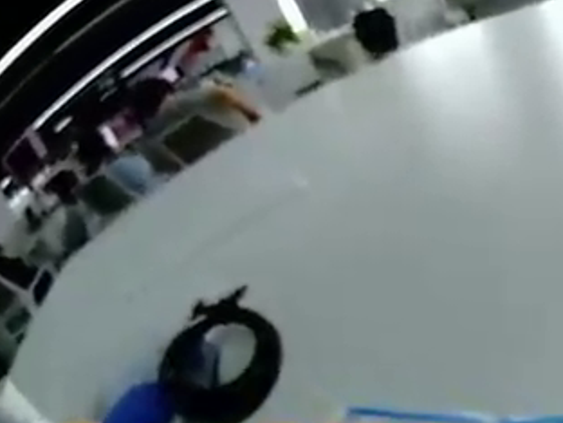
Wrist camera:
How far off is pixel column 479, row 405 from whoever took this picture? Round it. Say it as you would aloud.
sixteen centimetres
Tell me whether pixel column 183, row 123 is closer to the camera than pixel column 168, row 299. Return a boolean.
false
How far from the camera would you say pixel column 540, row 396 is? Round it. Say it as you would aloud.
fourteen centimetres
Would you say pixel column 352, row 6 or pixel column 421, row 282 is farther from the camera?
pixel column 352, row 6
